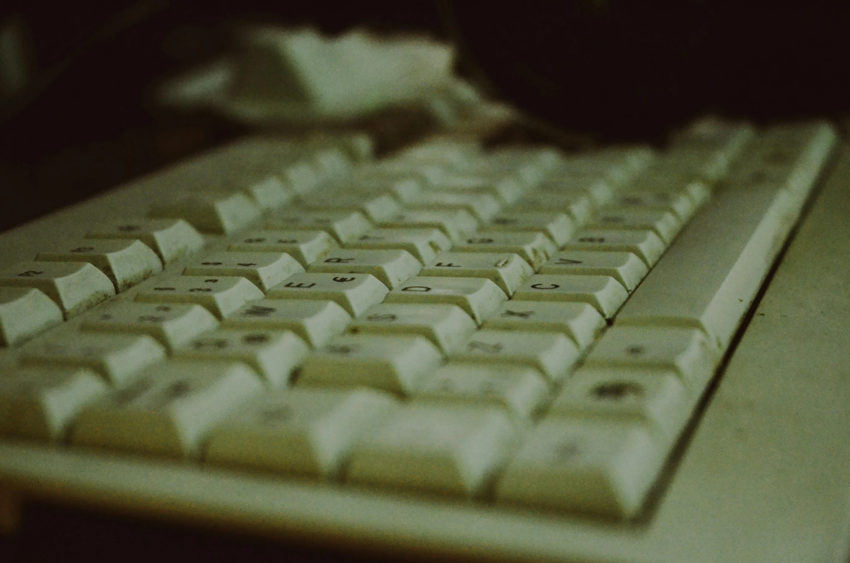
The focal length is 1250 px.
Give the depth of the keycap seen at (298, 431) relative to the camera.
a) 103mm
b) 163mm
b) 163mm
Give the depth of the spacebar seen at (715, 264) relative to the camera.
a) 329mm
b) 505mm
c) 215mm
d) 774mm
c) 215mm
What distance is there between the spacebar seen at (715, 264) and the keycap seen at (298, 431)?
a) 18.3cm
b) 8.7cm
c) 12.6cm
b) 8.7cm
